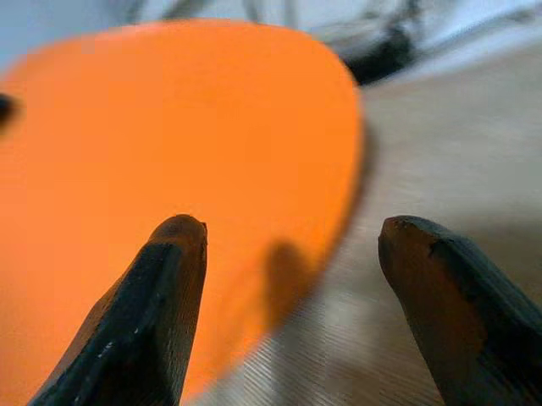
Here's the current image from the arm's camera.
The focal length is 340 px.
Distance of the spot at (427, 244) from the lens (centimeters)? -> About 7.8 cm
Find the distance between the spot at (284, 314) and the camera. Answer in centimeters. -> About 13.0 cm
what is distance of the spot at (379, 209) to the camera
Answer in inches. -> About 6.2 in
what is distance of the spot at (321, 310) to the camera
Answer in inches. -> About 4.9 in
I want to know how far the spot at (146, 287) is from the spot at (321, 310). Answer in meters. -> About 0.078 m
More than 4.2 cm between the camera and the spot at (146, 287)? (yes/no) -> Yes
